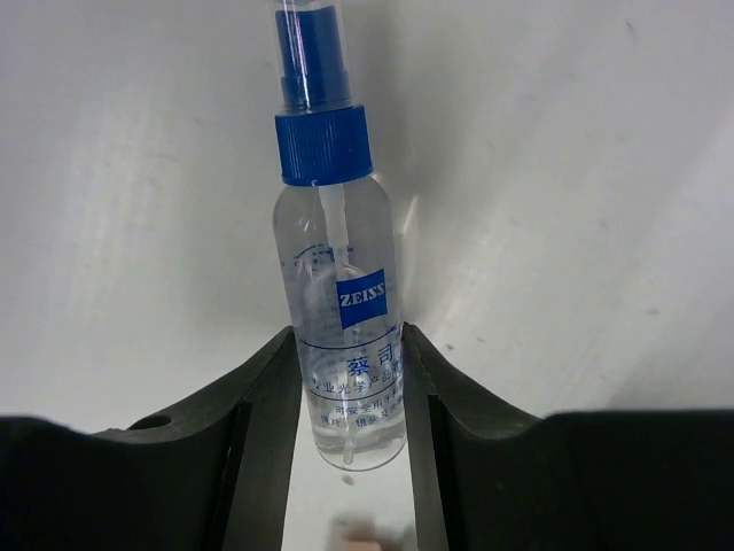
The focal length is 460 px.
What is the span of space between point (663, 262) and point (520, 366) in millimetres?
61

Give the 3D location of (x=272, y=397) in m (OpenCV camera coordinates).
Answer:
(-0.021, 0.026, 0.098)

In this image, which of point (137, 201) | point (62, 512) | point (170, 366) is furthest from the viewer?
point (170, 366)

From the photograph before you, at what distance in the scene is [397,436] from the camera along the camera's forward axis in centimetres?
14.7

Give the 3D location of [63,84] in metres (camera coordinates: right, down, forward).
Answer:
(-0.084, -0.054, 0.123)

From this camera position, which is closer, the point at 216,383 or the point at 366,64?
the point at 216,383

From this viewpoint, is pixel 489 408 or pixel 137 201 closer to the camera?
pixel 489 408

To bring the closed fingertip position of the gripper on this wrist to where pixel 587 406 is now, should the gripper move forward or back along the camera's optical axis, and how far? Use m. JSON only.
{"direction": "forward", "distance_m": 0.027}

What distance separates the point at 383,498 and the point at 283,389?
105 mm

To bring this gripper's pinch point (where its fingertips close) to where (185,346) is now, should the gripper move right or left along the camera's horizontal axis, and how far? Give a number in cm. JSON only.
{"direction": "left", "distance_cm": 5.8}

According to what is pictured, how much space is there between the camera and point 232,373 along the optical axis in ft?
0.33

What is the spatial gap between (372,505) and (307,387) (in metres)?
0.09

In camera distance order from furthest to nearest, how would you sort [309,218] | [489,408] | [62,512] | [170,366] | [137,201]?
1. [170,366]
2. [137,201]
3. [309,218]
4. [489,408]
5. [62,512]

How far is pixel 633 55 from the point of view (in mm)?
129

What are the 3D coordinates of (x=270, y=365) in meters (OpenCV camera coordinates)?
(-0.023, 0.020, 0.106)

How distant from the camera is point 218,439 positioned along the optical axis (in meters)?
0.07

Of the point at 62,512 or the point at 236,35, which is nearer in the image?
the point at 62,512

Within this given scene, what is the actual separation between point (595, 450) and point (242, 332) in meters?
0.14

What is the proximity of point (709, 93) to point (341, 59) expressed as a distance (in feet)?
0.37

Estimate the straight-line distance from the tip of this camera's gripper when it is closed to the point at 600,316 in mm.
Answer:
89

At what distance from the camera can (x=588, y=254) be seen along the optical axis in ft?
0.50

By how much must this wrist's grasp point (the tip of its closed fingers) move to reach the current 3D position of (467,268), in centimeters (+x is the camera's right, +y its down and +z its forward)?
(3.8, -2.3, 0.2)

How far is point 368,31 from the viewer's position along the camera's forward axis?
12.3cm

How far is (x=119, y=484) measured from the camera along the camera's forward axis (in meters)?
0.05

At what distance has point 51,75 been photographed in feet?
0.40

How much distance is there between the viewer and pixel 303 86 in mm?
100

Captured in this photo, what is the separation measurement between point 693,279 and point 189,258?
172mm
